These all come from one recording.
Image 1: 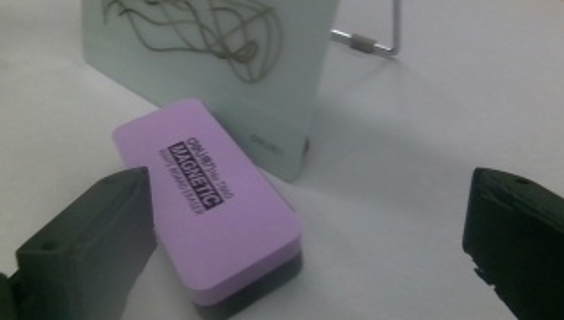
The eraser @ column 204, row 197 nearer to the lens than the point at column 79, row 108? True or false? true
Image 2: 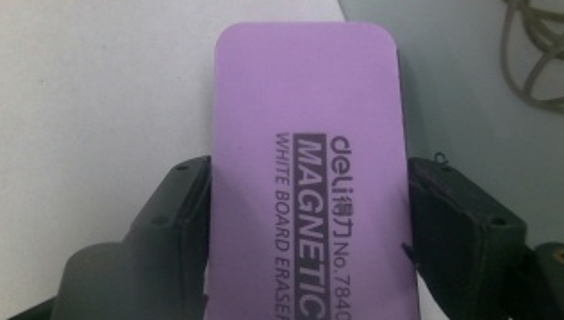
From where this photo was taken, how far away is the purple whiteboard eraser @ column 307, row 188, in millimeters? 83mm.
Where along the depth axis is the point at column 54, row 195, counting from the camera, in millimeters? It's roughly 122mm from the lens.
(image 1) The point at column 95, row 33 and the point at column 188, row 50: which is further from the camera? the point at column 95, row 33
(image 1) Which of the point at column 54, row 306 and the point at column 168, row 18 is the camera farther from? The point at column 168, row 18 lies farther out.
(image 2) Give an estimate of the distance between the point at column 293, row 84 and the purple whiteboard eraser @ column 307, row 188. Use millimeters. approx 24mm
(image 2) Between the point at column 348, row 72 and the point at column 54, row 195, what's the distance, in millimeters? About 99mm.
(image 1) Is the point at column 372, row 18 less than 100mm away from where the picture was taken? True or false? false
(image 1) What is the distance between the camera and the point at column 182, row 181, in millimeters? It's roughly 171mm from the lens.
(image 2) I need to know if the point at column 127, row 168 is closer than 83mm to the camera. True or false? false
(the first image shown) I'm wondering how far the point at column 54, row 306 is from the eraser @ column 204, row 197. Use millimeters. It's about 101mm.
